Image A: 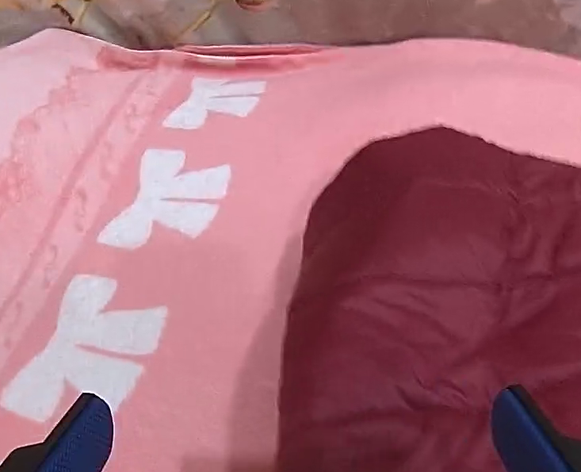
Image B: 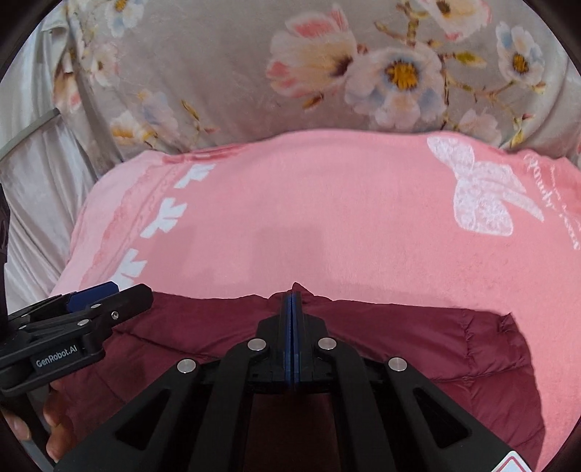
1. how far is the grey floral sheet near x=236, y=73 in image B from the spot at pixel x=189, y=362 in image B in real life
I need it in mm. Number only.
473
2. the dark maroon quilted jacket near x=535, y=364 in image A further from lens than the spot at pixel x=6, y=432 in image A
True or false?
false
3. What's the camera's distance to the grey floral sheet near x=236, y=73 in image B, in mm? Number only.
340
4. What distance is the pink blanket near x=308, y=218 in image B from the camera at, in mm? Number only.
314
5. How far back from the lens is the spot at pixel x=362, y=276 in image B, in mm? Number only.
236
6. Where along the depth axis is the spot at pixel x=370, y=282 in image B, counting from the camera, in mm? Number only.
228
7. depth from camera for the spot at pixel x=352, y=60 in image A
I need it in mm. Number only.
503
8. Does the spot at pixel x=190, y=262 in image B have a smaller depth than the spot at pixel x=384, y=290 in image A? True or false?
false
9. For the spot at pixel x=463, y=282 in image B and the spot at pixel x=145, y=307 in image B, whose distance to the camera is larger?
spot at pixel x=463, y=282 in image B
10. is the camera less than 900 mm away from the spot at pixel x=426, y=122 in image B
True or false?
true
